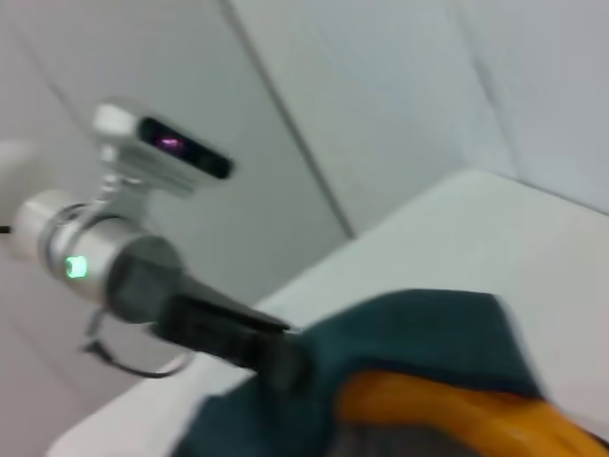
**Question:** Depth of the surface at column 322, row 246 from the viewer? Tell me briefly.
**Answer:** The estimated depth of the surface at column 322, row 246 from the camera is 5.0 feet.

**Question:** So how far away from us is the surface at column 295, row 137 in this picture? Tell me briefly.
**Answer:** The surface at column 295, row 137 is at a depth of 4.6 feet.

**Question:** At what distance from the camera does the surface at column 587, row 179 appear? Tell me briefly.
**Answer:** The depth of the surface at column 587, row 179 is 2.0 feet.

**Question:** What distance is the surface at column 86, row 35 from the camera at? Tell me briefly.
**Answer:** The range from the camera to the surface at column 86, row 35 is 4.2 feet.

